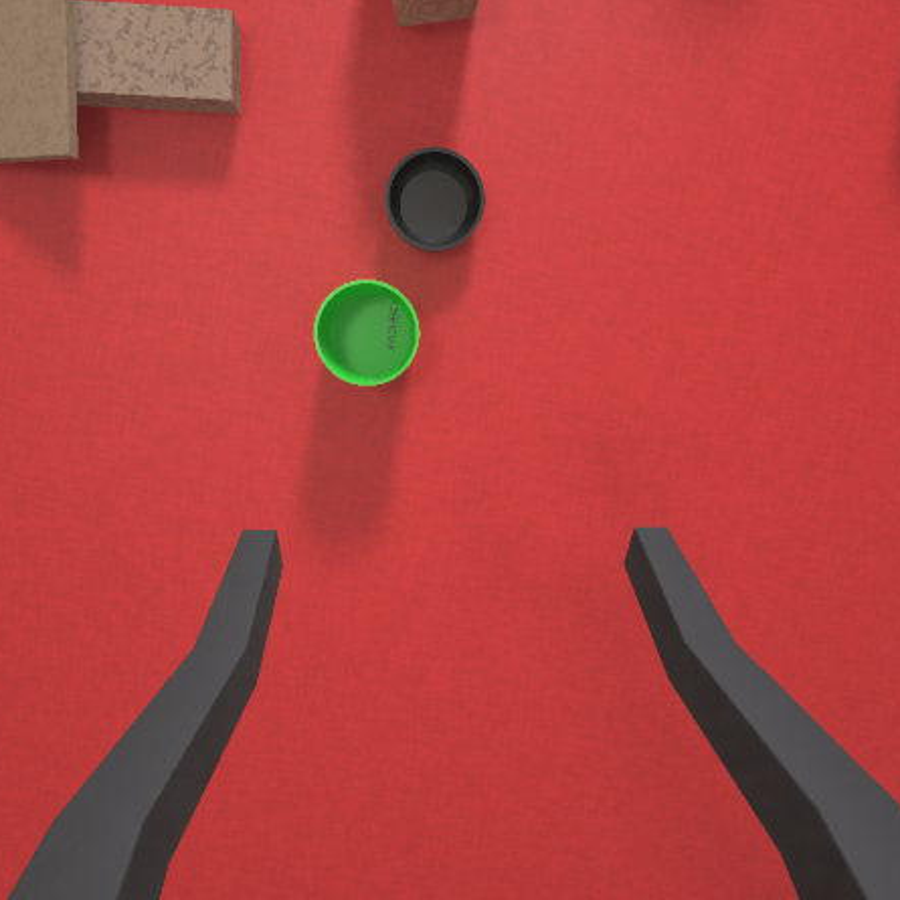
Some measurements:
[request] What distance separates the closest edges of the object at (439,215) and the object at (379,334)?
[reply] 0.03 m
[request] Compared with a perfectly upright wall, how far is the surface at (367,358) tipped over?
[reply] 90°
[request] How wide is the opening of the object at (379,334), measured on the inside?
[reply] 0.05 m
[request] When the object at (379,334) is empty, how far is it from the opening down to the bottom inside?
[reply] 0.04 m
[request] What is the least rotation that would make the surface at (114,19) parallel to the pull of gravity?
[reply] 90°
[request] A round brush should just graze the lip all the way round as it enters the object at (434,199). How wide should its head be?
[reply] 0.05 m
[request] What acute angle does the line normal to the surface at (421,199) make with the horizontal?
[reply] 90°
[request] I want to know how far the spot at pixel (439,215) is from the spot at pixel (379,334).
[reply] 0.08 m
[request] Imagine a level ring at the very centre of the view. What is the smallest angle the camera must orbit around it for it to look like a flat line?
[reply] 79°
